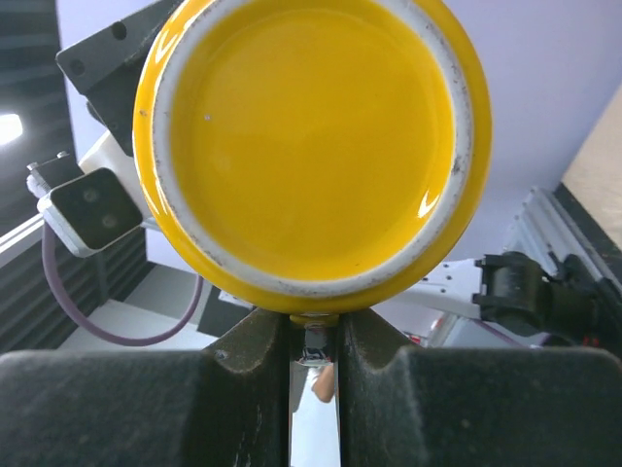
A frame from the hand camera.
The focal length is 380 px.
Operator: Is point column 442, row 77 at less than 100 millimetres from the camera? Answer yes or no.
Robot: Yes.
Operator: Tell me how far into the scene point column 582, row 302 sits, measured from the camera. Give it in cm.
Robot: Around 45.6 centimetres.
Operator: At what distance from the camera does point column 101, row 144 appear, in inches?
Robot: Around 9.1 inches.
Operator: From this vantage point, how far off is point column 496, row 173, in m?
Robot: Around 0.694 metres.
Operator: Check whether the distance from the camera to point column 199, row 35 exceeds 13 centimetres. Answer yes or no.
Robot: No.
